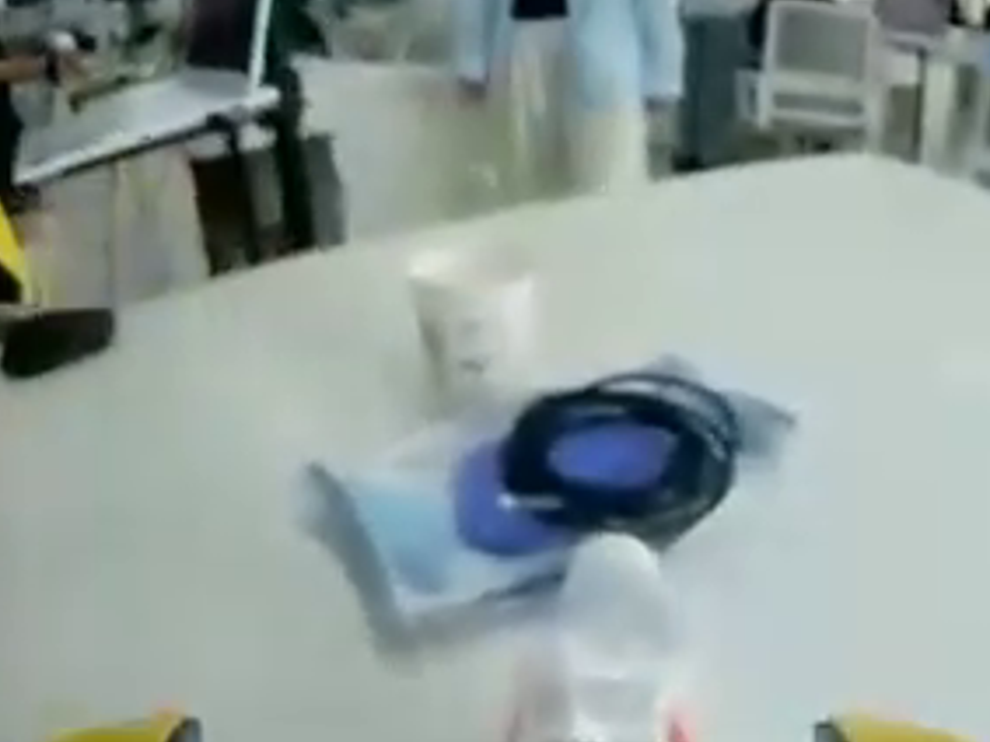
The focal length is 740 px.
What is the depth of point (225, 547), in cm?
31.5
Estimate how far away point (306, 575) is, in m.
0.301
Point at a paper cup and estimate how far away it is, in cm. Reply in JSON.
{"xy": [474, 295], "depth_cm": 36.2}
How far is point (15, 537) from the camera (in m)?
0.319
